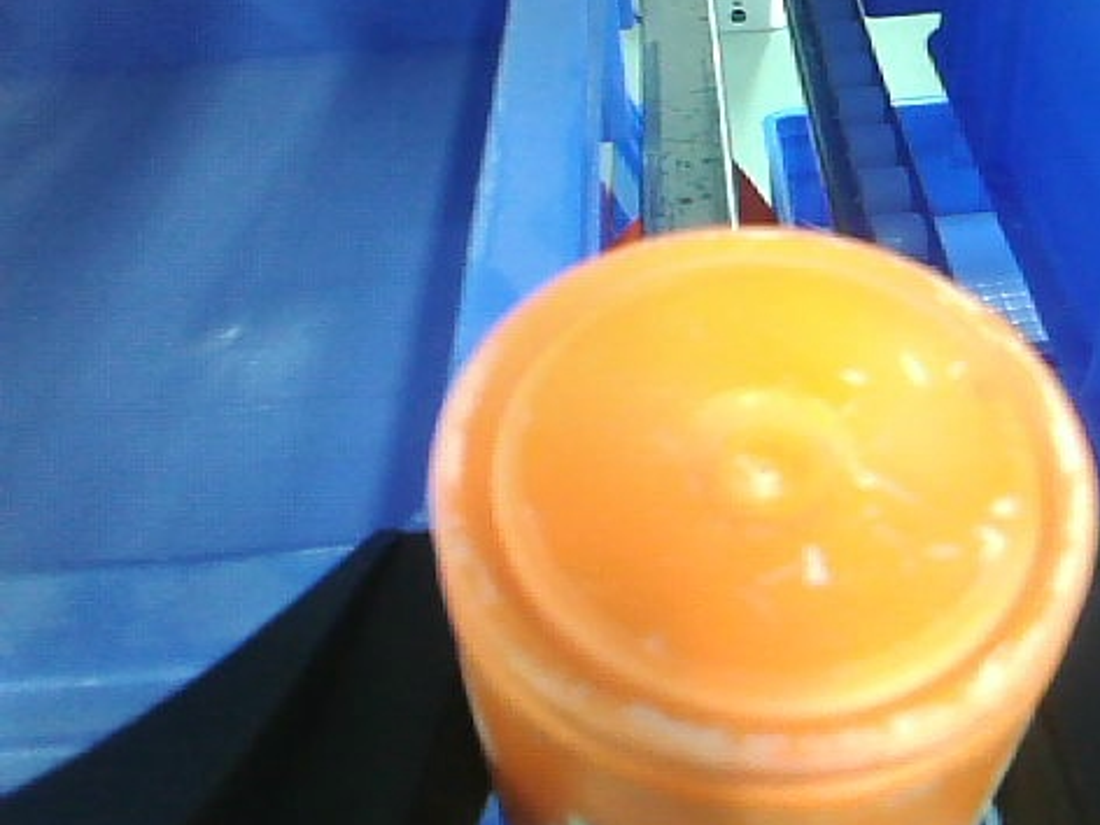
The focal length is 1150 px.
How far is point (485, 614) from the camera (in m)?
0.07
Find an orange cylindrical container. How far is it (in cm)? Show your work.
Pixel: (763, 485)
Edge pixels: (439, 556), (1091, 556)
Size in pixels = 1091 − 439 = 652 px
True size ≈ 4.3 cm
Depth = focal length × true size / size in pixels = 1150 × 4.3 / 652 = 7.6 cm
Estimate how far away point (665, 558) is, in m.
0.07
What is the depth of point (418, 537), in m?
0.12
